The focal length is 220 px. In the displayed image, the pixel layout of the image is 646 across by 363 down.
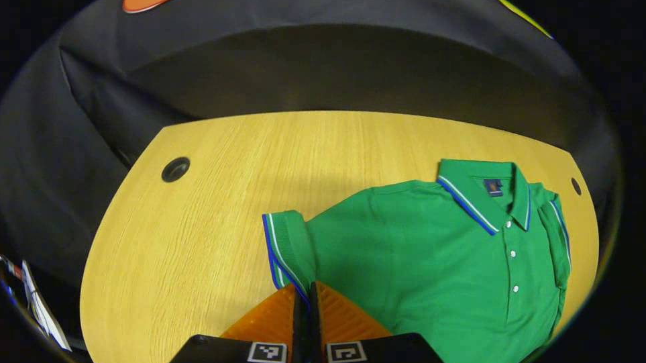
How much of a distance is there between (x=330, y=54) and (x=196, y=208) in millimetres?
284

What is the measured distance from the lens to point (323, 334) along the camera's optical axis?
71mm

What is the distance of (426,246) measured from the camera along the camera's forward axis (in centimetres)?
17.9

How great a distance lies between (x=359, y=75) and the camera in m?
0.27

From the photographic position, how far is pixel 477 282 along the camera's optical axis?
14.6cm

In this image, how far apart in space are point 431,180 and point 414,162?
3.6 cm

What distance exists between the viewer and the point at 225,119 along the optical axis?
0.34 m

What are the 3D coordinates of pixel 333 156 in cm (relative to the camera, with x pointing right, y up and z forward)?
(1.4, 3.6, 26.5)

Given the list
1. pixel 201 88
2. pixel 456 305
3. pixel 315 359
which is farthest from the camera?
pixel 201 88

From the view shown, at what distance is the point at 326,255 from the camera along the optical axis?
17.7cm

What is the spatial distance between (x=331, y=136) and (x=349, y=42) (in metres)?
0.15

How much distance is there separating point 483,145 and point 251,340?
39.5 centimetres

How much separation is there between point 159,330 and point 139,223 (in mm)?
167

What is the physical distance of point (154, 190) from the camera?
9.63 inches

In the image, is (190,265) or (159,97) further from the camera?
(159,97)

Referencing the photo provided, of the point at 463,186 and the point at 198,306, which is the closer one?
the point at 198,306

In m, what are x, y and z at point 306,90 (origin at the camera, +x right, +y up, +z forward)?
(-0.023, 0.159, 0.300)

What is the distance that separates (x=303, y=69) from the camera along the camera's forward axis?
26.8cm

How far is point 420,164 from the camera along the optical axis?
252mm

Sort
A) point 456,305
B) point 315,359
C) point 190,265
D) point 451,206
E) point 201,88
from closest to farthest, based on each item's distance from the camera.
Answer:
point 315,359 → point 456,305 → point 190,265 → point 451,206 → point 201,88

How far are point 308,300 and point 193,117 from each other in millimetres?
409

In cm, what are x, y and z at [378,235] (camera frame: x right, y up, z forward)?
(5.2, -5.6, 18.9)

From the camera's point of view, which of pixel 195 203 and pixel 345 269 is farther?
pixel 195 203
